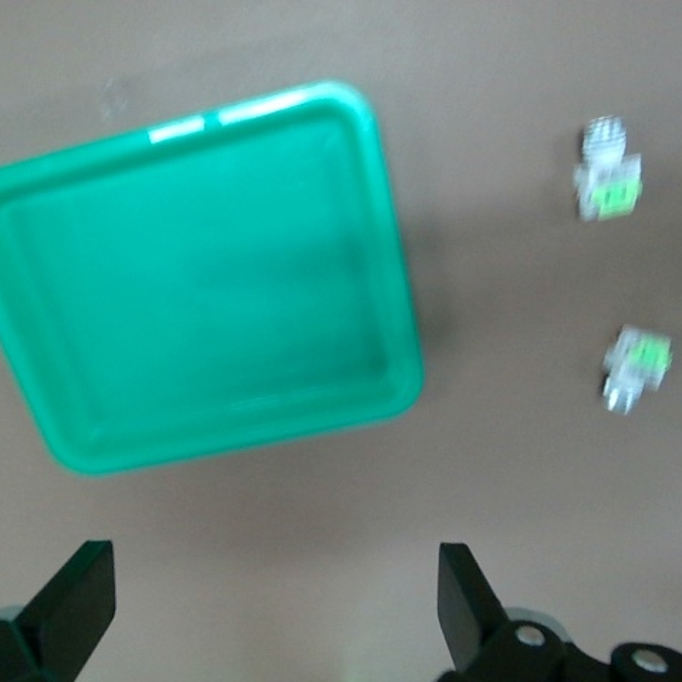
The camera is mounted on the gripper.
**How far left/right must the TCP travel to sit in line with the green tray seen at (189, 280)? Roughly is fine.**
Left: 91mm.

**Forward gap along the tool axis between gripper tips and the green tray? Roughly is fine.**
297mm.

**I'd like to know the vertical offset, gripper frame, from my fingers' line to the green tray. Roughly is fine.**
Up: 91mm.

